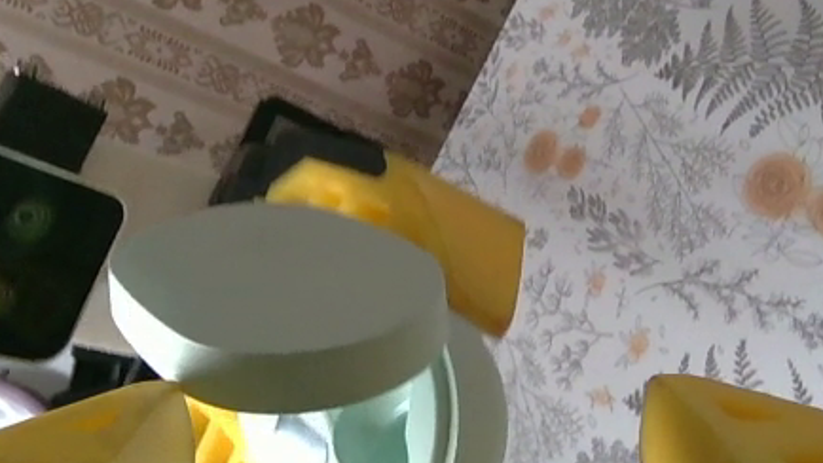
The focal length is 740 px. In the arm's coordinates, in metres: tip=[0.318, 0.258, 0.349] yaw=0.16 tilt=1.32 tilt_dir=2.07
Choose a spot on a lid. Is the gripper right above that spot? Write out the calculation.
Lid: at (266, 306)
Where the gripper would land: (418, 412)
Offset right in the image ~ -0.006 m
Offset up in the image ~ 0.011 m
Image right, in the arm's axes = (cos(yaw), sin(yaw)) = (cos(0.16), sin(0.16)) = (0.987, 0.159)
Image up, in the arm's axes = (-sin(yaw), cos(yaw)) = (-0.159, 0.987)
Move = offset right * image right + offset up * image up = -0.006 * (0.987, 0.159) + 0.011 * (-0.159, 0.987) = (-0.008, 0.010) m
Goal = tip + move = (0.318, 0.258) + (-0.008, 0.010) = (0.310, 0.268) m
Distance to move = sqrt((-0.008)**2 + 0.010**2) = 0.013 m
Lined up (within 0.02 m)? 0.013 < 0.02, so yes
